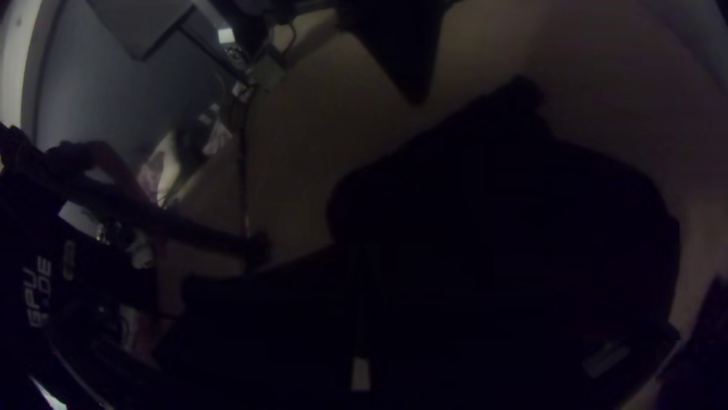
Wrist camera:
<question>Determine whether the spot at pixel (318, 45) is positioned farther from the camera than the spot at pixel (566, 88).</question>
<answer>yes</answer>
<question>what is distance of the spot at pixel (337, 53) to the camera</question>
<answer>~40.6 centimeters</answer>
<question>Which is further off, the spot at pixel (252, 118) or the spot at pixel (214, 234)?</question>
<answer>the spot at pixel (252, 118)</answer>
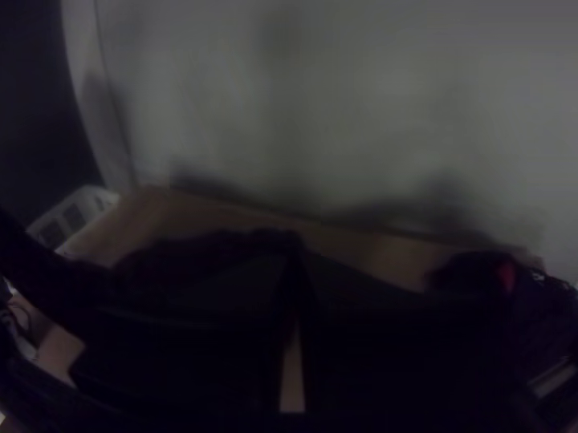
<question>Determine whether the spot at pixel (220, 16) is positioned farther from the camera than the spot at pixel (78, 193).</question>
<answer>no</answer>
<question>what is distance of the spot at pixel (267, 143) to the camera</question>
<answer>~73.9 centimeters</answer>
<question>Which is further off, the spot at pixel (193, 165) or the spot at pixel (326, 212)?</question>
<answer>the spot at pixel (193, 165)</answer>
